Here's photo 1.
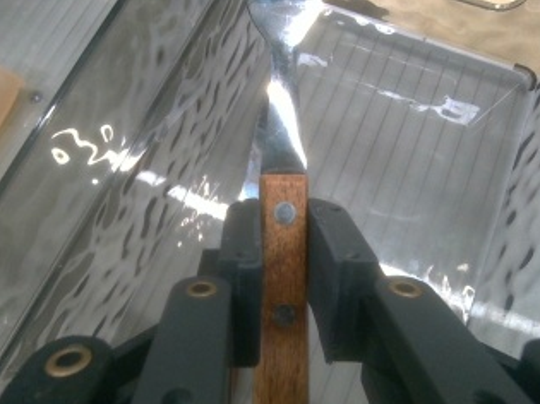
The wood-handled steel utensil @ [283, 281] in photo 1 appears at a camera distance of 3.3 inches.
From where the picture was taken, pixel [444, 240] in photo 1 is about 7.5 inches away.
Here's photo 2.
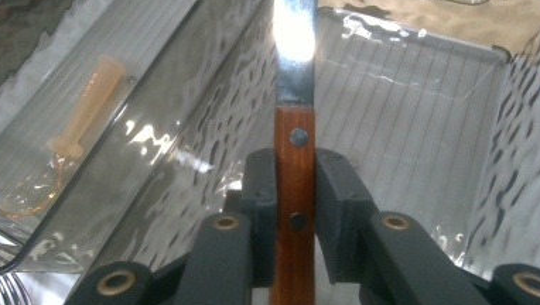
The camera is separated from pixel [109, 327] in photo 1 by 6.4 inches.
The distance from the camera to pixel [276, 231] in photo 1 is 3.3 inches.
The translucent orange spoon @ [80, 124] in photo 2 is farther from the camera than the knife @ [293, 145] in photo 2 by 5.4 inches.
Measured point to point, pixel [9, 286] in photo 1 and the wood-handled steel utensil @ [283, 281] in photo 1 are 4.7 inches apart.
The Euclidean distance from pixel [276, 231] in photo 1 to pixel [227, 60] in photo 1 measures 4.6 inches.
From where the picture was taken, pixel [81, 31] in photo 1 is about 8.9 inches away.
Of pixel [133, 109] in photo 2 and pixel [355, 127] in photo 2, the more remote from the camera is pixel [355, 127] in photo 2.
